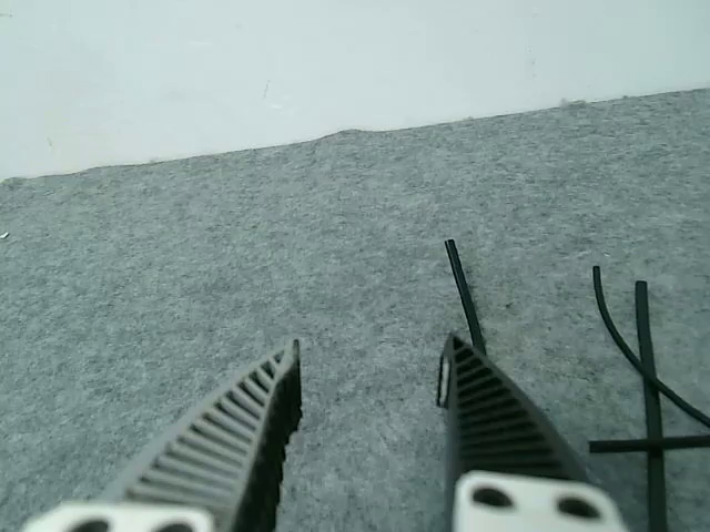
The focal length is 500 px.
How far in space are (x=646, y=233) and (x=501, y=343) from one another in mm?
118

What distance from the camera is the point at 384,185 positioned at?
384 millimetres

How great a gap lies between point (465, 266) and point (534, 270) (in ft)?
0.13

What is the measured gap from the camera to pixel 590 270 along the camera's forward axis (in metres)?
0.28

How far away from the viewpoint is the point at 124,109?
469 millimetres

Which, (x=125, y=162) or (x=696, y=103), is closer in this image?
(x=696, y=103)

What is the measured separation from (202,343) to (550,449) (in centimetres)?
24.1

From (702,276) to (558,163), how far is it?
0.13 m

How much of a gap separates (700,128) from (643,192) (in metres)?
0.10

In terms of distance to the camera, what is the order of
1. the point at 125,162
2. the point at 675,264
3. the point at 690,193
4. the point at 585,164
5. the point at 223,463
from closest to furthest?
the point at 223,463, the point at 675,264, the point at 690,193, the point at 585,164, the point at 125,162

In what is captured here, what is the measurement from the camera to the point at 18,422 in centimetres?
27.6

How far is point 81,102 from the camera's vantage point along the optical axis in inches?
18.46

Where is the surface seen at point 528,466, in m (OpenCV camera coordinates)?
(0.029, 0.033, 0.084)

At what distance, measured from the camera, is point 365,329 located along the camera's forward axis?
0.28 m

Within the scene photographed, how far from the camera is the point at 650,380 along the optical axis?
0.720 ft

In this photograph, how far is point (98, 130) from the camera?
48.7cm

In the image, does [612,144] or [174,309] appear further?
[612,144]

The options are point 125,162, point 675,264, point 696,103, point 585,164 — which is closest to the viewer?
point 675,264

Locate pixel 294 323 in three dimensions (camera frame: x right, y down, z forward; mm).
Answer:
(-34, 32, 291)

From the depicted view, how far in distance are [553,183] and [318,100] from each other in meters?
0.21

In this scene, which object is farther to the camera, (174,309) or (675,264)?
(174,309)

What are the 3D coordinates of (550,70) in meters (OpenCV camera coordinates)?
(0.160, -0.161, 0.407)

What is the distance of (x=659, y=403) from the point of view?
0.693 feet
